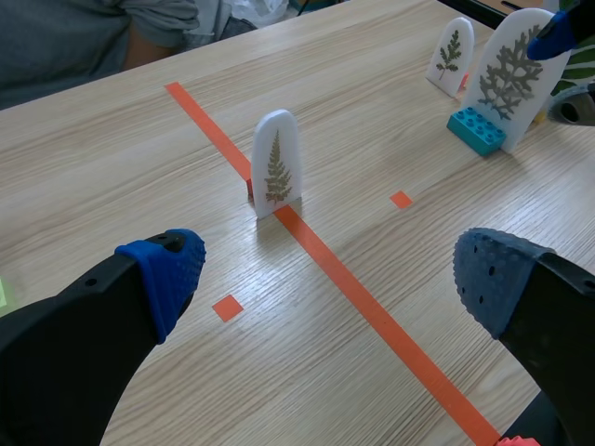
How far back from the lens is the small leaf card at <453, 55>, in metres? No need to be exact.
0.49 m
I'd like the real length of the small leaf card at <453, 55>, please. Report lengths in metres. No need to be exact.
0.09 m
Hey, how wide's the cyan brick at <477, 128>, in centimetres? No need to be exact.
4 cm
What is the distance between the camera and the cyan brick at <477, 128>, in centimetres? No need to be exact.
44 cm
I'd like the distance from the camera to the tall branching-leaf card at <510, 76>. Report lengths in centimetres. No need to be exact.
41 cm
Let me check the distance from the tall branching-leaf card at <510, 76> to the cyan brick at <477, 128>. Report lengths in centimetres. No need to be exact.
6 cm
